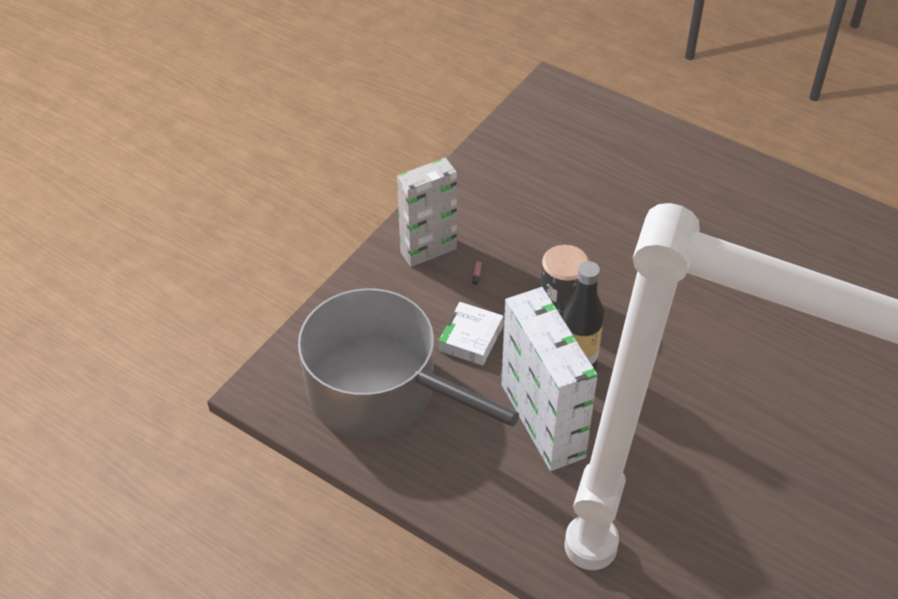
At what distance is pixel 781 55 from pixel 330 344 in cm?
223.9

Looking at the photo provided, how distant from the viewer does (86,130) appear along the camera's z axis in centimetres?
350.9

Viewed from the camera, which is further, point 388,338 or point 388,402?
point 388,338

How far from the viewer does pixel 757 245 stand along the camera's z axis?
2.127m

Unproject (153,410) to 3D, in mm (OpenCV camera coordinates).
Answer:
(-678, 256, 2887)

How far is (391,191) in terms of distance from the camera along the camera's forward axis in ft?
10.980

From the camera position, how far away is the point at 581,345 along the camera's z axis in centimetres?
187.0

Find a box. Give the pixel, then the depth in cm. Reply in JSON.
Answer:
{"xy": [471, 333], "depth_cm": 197.1}

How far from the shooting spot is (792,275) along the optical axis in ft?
4.129

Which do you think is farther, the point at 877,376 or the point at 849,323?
the point at 877,376

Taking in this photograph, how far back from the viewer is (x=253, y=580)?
2607mm

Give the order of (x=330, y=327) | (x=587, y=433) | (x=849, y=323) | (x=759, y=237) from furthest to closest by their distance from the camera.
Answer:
(x=759, y=237)
(x=330, y=327)
(x=587, y=433)
(x=849, y=323)

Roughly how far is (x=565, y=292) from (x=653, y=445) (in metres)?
0.276

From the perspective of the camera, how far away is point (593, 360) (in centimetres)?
191.2

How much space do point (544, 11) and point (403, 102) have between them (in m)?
0.595

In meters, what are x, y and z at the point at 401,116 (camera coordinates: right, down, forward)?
(-0.134, -0.517, 3.540)

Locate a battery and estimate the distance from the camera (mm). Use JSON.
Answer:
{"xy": [476, 273], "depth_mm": 2075}

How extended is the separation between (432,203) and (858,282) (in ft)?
2.348

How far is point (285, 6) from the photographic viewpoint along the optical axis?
387.0 centimetres
